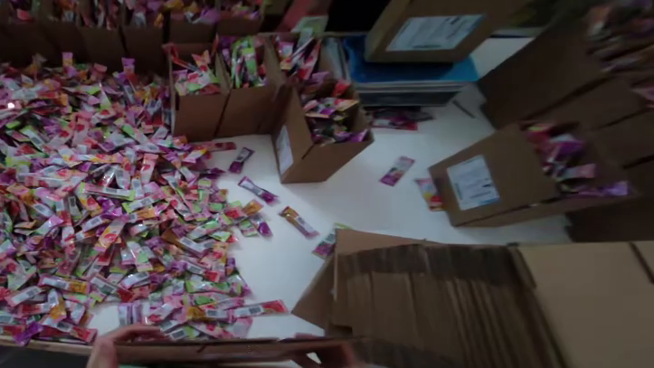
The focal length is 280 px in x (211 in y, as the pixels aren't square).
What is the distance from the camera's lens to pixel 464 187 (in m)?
0.87

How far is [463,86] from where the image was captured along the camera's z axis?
3.299 feet

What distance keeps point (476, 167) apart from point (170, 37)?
2.535ft

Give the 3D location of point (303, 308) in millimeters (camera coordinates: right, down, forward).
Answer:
(-22, 330, 610)

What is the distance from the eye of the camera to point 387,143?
3.176ft

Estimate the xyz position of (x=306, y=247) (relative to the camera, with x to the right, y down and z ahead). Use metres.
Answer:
(-0.027, 0.182, 0.702)

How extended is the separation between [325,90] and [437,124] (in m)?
0.42

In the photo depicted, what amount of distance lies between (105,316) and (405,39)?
1009 mm

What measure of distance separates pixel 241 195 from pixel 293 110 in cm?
25.0

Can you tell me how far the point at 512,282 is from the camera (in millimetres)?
422

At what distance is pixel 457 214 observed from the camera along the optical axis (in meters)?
0.89

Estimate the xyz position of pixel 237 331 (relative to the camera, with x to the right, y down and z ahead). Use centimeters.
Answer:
(-13.3, 38.2, 52.6)

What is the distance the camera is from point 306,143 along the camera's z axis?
2.146 ft

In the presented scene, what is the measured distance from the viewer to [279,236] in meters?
0.69

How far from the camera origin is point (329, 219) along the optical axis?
772mm

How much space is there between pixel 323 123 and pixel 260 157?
0.17 metres

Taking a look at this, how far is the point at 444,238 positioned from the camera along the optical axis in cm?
85.2
